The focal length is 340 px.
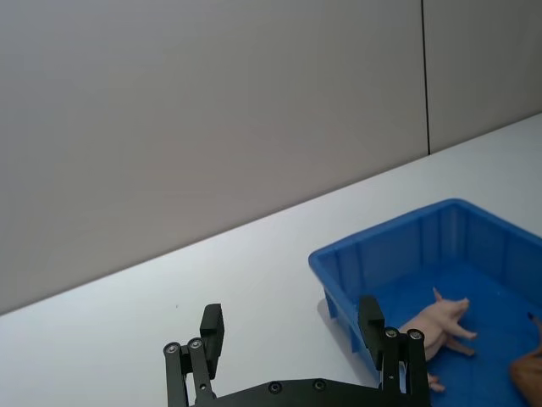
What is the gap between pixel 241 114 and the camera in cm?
49.6

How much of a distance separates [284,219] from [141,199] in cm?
21.8

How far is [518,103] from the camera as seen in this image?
0.639 metres

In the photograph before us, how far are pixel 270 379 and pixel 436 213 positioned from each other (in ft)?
0.742

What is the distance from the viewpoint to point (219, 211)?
0.538 meters

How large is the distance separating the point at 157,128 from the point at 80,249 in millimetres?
213

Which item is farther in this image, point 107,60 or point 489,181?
point 489,181

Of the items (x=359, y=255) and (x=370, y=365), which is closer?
(x=370, y=365)

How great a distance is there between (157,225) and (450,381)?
1.375ft

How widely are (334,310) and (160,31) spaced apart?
39.8 centimetres

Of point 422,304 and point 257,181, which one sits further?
point 257,181

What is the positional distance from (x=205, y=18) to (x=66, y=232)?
35.5 cm

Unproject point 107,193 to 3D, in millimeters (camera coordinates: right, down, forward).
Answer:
(-235, -7, 473)

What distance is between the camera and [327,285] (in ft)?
0.885

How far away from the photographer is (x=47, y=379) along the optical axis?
0.344m

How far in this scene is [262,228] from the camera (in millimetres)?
519

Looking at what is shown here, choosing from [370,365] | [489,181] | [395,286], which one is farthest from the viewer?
[489,181]

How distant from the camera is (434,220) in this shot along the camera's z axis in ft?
1.110

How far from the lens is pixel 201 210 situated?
1.730 ft

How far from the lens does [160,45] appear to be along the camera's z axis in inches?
17.07

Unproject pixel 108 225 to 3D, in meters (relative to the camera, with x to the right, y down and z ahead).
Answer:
(-0.241, 0.039, 0.489)

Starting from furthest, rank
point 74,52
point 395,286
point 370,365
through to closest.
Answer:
1. point 74,52
2. point 395,286
3. point 370,365

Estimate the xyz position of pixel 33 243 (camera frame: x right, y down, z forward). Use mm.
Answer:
(-336, 64, 465)
